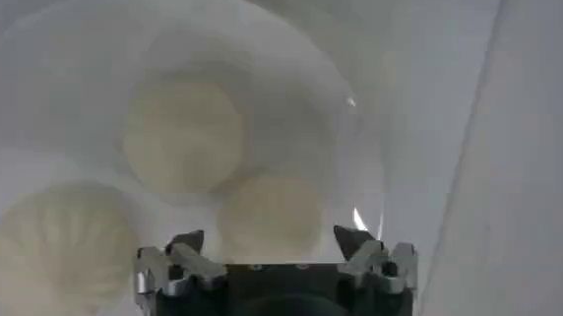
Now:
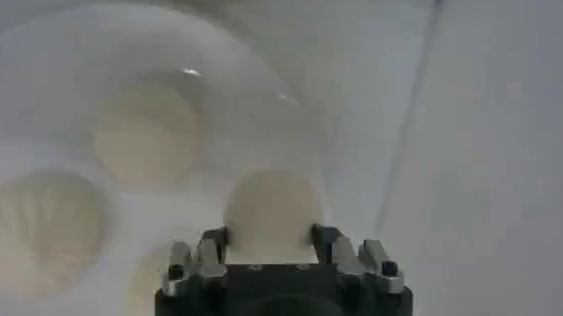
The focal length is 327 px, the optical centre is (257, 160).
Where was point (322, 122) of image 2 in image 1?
[382, 118]
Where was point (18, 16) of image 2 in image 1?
[33, 3]
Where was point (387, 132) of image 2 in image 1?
[455, 128]
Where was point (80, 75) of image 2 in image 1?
[106, 70]
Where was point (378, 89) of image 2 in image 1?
[445, 77]
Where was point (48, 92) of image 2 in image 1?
[70, 91]
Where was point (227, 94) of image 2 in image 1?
[276, 89]
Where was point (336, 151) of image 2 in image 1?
[397, 151]
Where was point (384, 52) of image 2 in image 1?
[451, 34]
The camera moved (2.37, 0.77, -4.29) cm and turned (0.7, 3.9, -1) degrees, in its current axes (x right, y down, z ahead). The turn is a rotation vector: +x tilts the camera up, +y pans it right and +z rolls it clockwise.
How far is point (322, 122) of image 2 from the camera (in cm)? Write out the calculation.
In image 1: (382, 118)
Lens distortion: small
With the camera's turn undone = (382, 118) rotated by (-0.7, -3.9, 1) degrees = (358, 125)
Shift in x = 358 − 322 = 36 px
Pixels from centre = 358 − 257 = 101 px
Depth = (focal length × move right − pixels from centre × move ahead) / shift = (327 × 2.37 − 101 × (-4.29)) / 36 = (774.99 − (-433.29)) / 36 = 1208.28 / 36 = 33.6 cm
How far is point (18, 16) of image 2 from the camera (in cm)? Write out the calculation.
In image 1: (33, 3)
Lens distortion: small
With the camera's turn undone = (33, 3) rotated by (-0.7, -3.9, 1) degrees = (3, -4)
Shift in y = -4 − 16 = -20 px
Pixels from centre = -4 − 160 = -164 px
Depth = (focal length × move down − pixels from centre × move ahead) / shift = (327 × 0.77 − (-164) × (-4.29)) / (-20) = (251.79 − 703.56) / (-20) = -451.77 / (-20) = 22.6 cm
